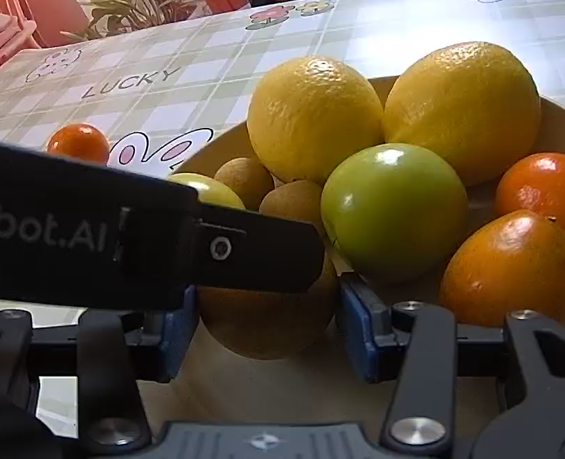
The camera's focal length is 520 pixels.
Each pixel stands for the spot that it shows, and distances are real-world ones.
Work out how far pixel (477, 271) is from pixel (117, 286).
Approx. 8.0 centimetres.
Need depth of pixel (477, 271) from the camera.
Approx. 11.5 centimetres.
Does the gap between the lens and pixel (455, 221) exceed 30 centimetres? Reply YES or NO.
NO.
